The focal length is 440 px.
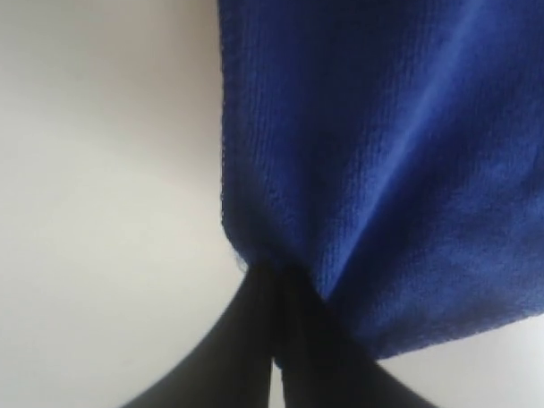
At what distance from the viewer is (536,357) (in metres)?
0.184

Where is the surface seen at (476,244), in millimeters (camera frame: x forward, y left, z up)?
(137, -63, -12)

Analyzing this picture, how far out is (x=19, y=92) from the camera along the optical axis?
0.132 m

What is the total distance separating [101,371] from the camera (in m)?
0.222

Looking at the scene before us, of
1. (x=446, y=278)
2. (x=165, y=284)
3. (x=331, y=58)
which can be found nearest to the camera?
(x=331, y=58)

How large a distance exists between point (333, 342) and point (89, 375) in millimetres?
186

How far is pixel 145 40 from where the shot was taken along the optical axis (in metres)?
0.118

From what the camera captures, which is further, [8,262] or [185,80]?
[8,262]

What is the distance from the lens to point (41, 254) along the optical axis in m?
0.174

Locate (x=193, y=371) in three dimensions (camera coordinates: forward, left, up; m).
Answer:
(0.071, 0.012, -0.026)

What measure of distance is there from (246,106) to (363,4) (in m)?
0.037

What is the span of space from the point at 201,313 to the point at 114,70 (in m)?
0.106

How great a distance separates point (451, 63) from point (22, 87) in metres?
0.121

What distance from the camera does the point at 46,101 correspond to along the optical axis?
0.133 m

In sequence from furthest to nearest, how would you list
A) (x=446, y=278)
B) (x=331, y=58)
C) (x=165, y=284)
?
(x=165, y=284), (x=446, y=278), (x=331, y=58)

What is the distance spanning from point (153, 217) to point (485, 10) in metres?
0.119

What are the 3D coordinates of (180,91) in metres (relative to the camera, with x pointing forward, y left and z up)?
(0.127, 0.027, 0.033)

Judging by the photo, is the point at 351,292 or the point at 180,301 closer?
the point at 351,292

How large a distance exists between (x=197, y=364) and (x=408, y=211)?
0.267ft

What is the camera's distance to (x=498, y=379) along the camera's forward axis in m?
0.196

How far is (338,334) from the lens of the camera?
0.084 m

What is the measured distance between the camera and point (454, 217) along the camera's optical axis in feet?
0.432

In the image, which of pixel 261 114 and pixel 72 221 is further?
pixel 72 221
